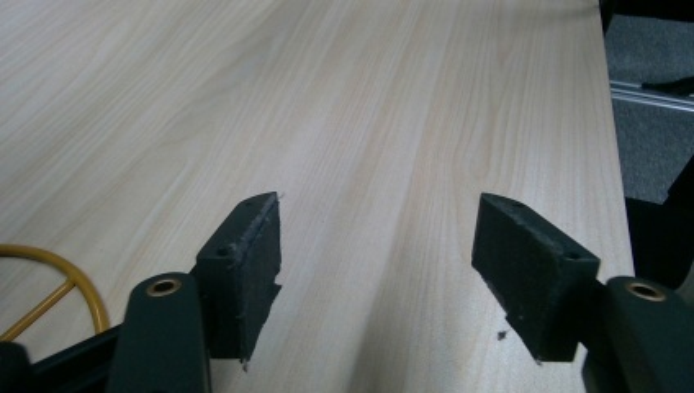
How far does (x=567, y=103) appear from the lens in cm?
21.8

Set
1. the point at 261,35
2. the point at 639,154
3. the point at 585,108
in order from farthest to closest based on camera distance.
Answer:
1. the point at 639,154
2. the point at 261,35
3. the point at 585,108

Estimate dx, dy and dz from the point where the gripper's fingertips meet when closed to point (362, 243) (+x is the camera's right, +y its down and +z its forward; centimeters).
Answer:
(-0.2, 1.5, 5.6)

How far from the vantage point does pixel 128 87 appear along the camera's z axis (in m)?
0.242

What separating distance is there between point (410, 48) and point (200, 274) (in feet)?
0.772

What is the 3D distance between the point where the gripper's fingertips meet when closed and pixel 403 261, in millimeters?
57

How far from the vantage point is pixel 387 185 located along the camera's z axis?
18.8 centimetres

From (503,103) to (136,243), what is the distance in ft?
0.724

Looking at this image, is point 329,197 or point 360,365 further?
point 329,197

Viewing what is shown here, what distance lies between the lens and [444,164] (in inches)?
7.66

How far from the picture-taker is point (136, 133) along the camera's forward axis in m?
0.217

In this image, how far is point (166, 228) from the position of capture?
0.178 metres

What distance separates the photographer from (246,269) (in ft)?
0.234

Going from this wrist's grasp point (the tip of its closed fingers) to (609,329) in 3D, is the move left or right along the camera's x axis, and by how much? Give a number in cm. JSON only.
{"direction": "right", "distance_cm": 3.7}

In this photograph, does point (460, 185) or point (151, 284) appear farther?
point (460, 185)

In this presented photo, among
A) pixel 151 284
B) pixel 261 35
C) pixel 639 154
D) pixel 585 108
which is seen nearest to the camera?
pixel 151 284

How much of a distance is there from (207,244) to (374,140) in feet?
0.484

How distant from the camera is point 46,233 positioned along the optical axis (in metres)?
0.179

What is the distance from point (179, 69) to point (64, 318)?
0.568 ft

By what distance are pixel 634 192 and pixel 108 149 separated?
1.203m

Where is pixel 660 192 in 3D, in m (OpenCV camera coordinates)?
(0.860, -0.012, 0.967)

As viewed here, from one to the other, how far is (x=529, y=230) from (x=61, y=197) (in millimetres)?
226

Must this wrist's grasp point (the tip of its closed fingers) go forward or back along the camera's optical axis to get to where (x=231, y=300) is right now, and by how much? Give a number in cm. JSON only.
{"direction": "back", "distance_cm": 4.4}

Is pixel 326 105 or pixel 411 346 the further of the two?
pixel 326 105

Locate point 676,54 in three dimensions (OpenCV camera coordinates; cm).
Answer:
(120.9, -52.1, 129.8)

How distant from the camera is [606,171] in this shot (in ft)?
0.618

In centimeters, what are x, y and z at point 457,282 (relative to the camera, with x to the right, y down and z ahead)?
(4.9, 3.8, 15.7)
